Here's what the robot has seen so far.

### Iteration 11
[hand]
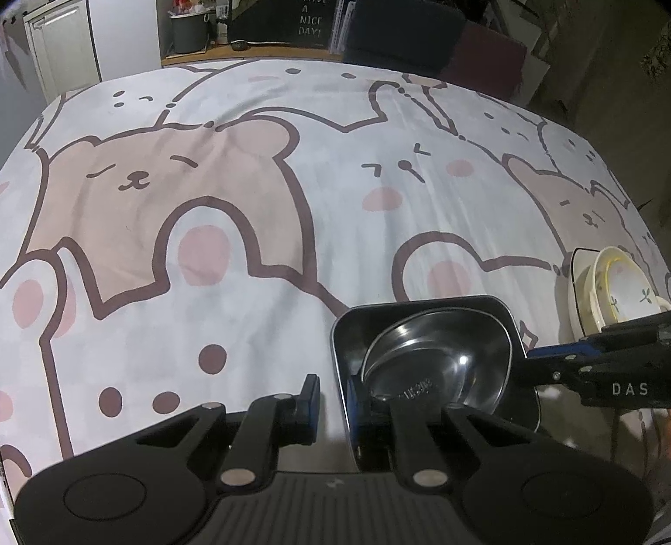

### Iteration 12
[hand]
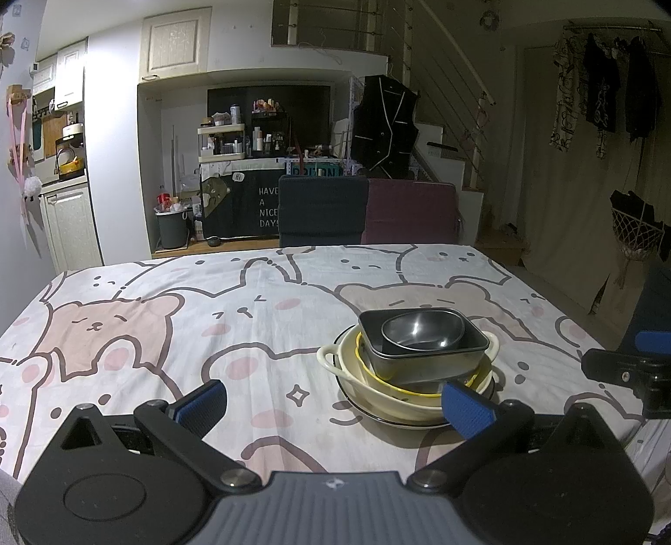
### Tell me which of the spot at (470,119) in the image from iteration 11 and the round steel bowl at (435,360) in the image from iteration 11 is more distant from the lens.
The spot at (470,119) in the image from iteration 11

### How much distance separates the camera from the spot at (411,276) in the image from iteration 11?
27.4cm

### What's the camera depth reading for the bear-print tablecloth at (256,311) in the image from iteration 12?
55.4cm

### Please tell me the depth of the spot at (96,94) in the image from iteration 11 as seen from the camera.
37.4cm

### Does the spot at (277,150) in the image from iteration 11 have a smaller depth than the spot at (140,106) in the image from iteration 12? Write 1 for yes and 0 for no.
1

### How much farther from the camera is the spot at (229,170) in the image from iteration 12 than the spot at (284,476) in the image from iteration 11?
209.7cm

